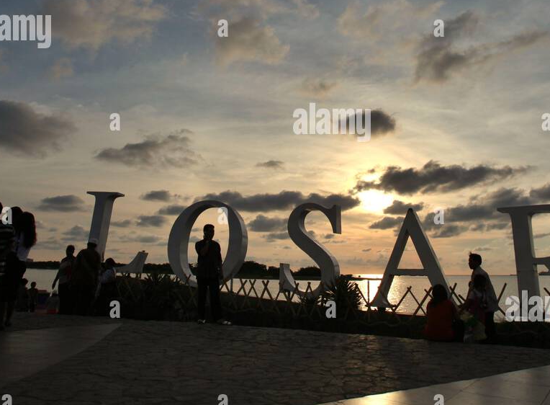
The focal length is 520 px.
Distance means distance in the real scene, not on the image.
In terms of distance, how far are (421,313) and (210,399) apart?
13521 mm

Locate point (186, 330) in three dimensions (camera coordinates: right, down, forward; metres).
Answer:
(-1.90, 2.80, 12.07)

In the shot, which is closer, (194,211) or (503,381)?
(503,381)

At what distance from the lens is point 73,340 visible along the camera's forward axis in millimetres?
10110

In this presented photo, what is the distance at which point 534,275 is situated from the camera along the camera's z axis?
41.2 ft

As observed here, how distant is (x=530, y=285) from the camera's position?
12547 millimetres

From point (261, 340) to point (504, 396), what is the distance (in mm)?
5573

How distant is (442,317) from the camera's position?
10.5m

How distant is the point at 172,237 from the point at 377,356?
9.78 m

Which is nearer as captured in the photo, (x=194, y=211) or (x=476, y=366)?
(x=476, y=366)

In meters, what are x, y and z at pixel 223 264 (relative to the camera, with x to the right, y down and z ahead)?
(-1.43, 1.78, 15.49)

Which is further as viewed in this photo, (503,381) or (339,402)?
(503,381)

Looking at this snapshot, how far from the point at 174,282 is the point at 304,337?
8.98 m

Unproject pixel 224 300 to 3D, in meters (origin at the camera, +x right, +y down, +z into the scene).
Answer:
(-1.61, 3.28, 18.14)

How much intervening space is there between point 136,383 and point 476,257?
7.40 m

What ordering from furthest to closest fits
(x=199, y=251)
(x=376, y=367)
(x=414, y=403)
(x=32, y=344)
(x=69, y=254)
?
(x=69, y=254) → (x=199, y=251) → (x=32, y=344) → (x=376, y=367) → (x=414, y=403)

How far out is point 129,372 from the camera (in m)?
7.17

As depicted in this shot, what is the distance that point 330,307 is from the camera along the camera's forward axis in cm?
1505

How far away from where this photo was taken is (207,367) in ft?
24.9

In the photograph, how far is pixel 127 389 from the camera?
6209mm

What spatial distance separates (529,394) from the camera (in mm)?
5766

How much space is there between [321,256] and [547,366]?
8110mm

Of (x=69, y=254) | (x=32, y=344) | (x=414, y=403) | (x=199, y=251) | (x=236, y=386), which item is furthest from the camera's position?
(x=69, y=254)
